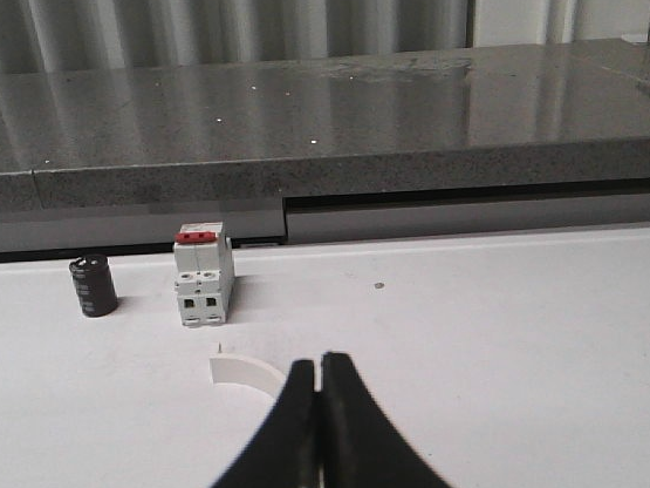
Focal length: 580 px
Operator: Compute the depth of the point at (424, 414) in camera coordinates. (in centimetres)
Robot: Roughly 36.9 centimetres.
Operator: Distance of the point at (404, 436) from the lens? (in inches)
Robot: Roughly 13.9 inches.
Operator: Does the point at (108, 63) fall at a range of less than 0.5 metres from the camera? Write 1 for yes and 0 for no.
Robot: 0
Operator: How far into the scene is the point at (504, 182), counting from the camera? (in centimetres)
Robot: Roughly 55.0 centimetres.
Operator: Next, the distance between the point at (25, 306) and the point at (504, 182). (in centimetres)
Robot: Roughly 45.3 centimetres.
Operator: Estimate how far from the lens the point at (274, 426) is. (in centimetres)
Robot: Roughly 8.6 centimetres.
